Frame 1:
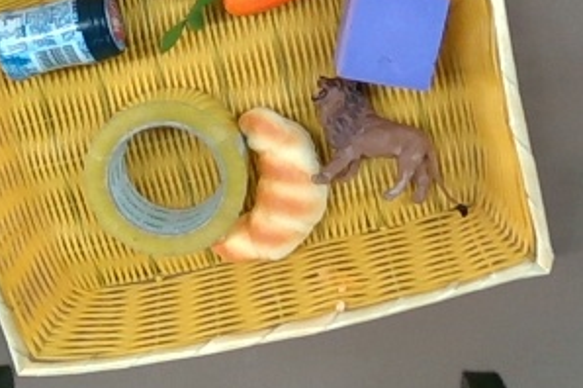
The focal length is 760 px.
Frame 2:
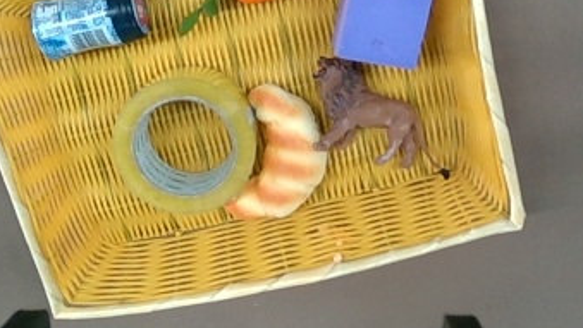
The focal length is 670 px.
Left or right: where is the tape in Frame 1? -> Left.
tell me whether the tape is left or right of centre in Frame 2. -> Left.
